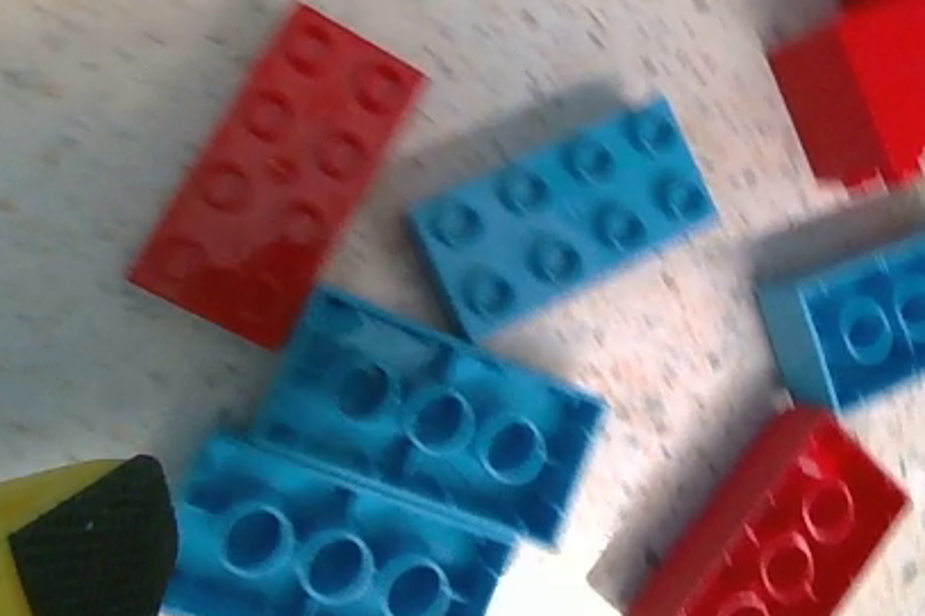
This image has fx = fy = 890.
Q: Gripper yanks the long red brick at 278,176 sideways, camera view: which way does it go, left or right?
(1) left (2) right
A: (2) right
Q: Suppose the long red brick at 278,176 moved straight down the image without any sideways drift. Would it end up in the right half of the frame?
(1) yes (2) no
A: (2) no
Q: Pulling the red block at 880,85 to centre it in the picture: is the trailing edge its right or left side?
(1) left (2) right
A: (2) right
Q: A gripper sweeps horizontally across the image from the left edge to the right edge. Which does it pass first, the red block at 880,85 or the blue brick at 562,210?
(1) the blue brick (2) the red block
A: (1) the blue brick
